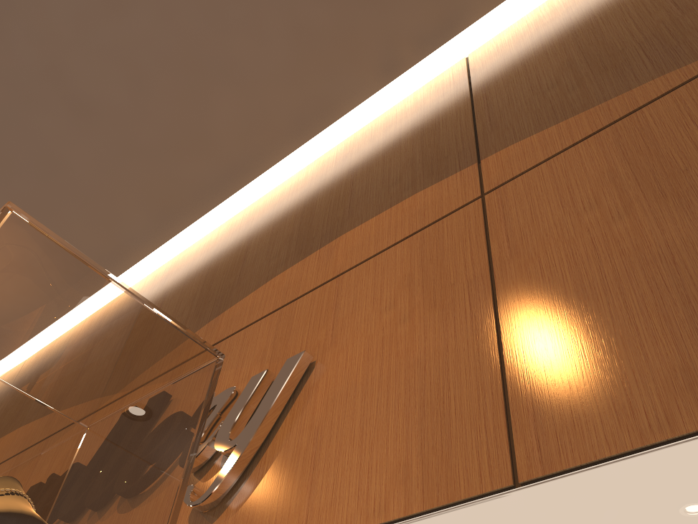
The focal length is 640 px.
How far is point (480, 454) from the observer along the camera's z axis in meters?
1.06

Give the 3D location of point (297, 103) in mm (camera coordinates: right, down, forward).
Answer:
(-178, -549, 2199)

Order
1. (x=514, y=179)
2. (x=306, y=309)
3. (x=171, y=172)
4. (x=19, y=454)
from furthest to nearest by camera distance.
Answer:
(x=171, y=172), (x=306, y=309), (x=514, y=179), (x=19, y=454)

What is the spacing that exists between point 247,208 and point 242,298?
61 centimetres

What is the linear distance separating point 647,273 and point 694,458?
33 cm

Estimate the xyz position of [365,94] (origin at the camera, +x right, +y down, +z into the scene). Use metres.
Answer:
(0.06, -0.57, 2.15)

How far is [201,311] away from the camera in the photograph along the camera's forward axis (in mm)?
2230

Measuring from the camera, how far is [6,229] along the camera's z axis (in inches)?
33.3

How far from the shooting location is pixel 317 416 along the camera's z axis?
142 cm

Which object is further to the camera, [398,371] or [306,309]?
[306,309]

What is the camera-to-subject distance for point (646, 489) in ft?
2.79

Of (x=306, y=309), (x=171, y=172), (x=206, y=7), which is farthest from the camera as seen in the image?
(x=171, y=172)

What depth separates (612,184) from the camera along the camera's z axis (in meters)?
1.25

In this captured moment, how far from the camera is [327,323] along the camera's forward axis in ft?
5.37

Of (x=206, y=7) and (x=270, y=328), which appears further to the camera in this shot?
(x=206, y=7)

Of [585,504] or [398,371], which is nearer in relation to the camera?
[585,504]

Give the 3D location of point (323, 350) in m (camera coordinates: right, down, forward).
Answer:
(-0.06, 0.22, 1.57)

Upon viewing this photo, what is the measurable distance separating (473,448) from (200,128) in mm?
1640

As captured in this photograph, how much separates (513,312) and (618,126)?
18.9 inches

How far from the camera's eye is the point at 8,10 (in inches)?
81.2

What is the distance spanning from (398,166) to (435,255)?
0.50 meters

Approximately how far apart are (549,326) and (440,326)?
0.26 metres

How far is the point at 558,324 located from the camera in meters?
1.12
